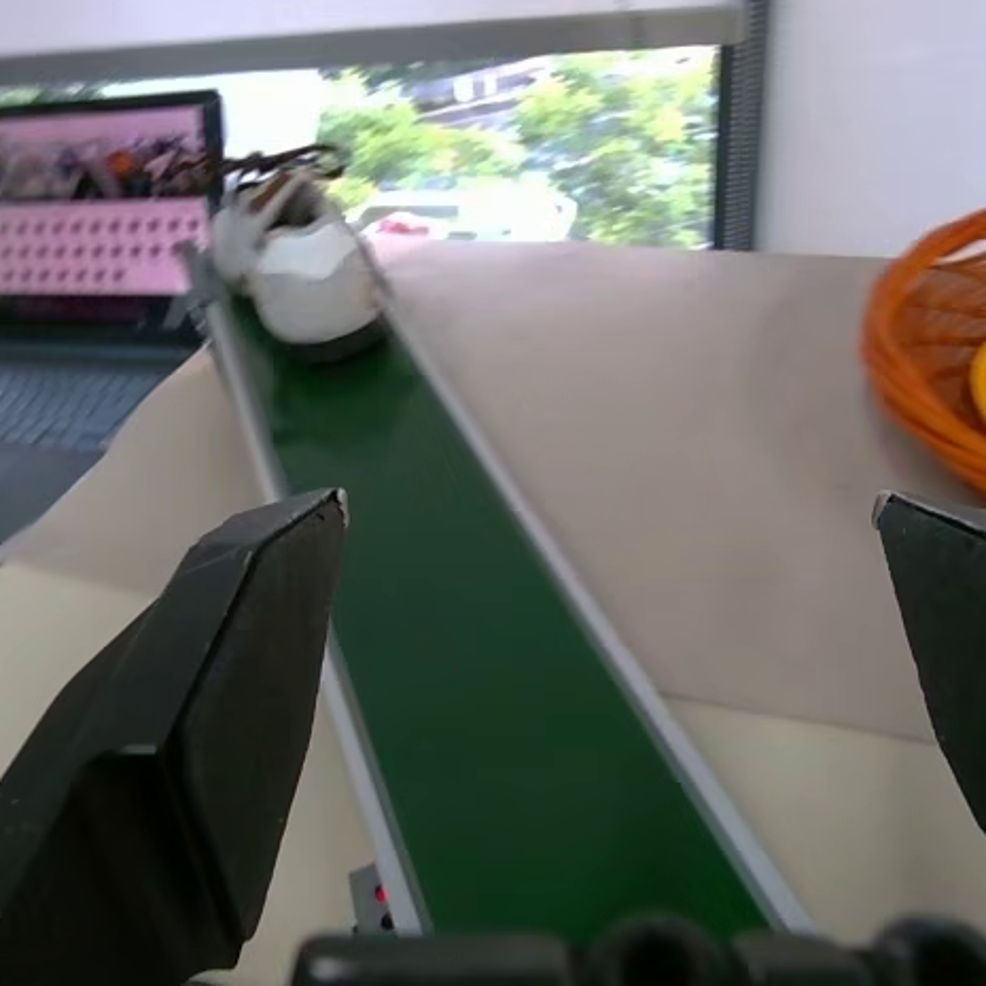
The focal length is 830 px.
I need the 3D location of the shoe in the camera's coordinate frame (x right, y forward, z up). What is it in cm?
(-12.9, 41.7, 11.9)

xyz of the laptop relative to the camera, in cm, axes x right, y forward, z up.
(-44.8, 78.0, 26.4)

